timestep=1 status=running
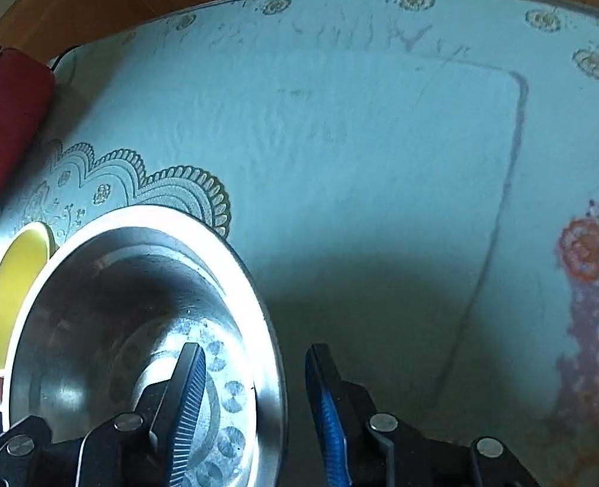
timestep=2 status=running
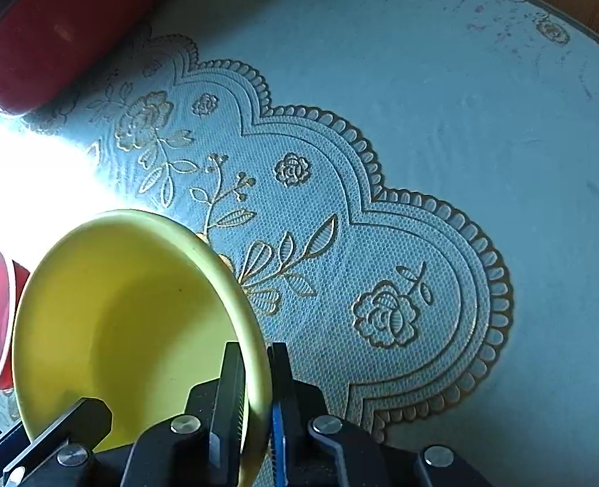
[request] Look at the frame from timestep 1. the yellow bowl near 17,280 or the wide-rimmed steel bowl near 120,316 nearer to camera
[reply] wide-rimmed steel bowl
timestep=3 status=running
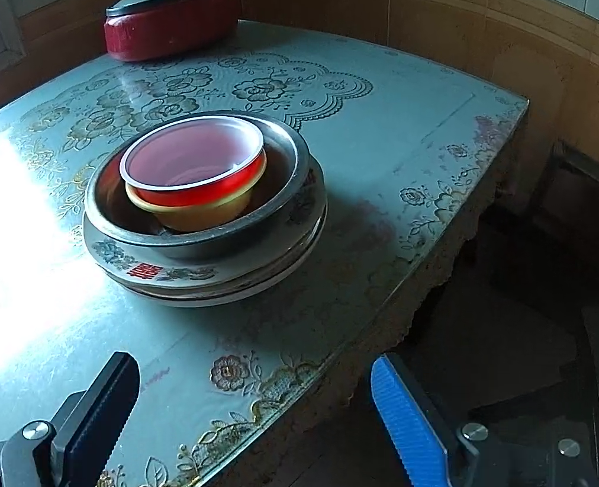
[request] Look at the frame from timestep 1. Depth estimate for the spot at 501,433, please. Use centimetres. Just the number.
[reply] 10.2
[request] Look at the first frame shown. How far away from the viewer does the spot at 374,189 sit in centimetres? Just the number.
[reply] 16.0
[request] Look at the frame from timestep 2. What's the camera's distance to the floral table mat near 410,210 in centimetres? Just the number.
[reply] 17.1
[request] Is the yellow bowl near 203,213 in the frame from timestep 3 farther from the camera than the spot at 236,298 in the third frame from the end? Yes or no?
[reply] Yes.
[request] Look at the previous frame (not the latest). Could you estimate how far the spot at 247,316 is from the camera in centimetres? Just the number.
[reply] 8.9
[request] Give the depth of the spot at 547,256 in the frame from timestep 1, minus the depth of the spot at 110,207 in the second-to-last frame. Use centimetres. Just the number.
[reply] -11.5
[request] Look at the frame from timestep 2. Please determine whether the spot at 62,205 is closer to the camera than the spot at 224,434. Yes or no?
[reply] No.
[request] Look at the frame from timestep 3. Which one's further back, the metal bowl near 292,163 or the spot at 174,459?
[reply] metal bowl near 292,163
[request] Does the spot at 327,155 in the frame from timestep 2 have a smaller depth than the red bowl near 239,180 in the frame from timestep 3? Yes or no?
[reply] Yes.
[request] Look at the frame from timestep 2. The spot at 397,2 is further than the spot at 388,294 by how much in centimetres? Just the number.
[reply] 5.9
